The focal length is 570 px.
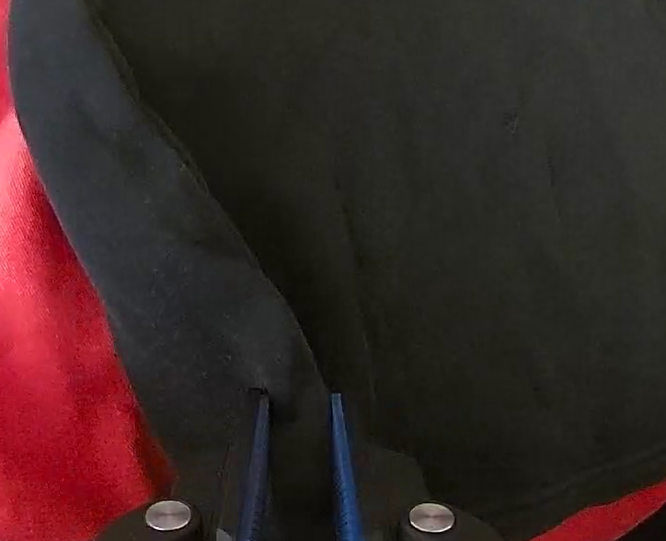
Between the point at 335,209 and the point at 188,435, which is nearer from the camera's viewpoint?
the point at 188,435

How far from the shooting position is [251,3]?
0.552ft

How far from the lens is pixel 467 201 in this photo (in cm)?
17.0

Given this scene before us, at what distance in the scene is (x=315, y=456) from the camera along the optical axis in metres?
0.114

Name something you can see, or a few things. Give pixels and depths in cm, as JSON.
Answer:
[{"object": "black shirt", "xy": [436, 166], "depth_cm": 17.0}]

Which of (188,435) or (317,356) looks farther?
(317,356)

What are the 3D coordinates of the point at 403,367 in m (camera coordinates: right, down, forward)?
(0.019, 0.026, 0.149)

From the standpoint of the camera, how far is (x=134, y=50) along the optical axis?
146 millimetres

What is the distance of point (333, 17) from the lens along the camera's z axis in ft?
0.584

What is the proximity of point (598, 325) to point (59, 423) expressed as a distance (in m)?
0.164

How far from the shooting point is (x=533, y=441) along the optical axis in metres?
0.158

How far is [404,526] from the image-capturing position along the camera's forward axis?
7.5 centimetres

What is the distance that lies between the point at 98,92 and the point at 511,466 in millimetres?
150

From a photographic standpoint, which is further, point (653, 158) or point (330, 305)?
point (653, 158)

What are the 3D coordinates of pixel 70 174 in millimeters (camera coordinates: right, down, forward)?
(-58, -22, 116)

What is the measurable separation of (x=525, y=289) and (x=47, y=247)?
137 mm

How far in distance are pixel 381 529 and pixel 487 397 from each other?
8.6 cm

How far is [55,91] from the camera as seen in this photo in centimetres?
11.9
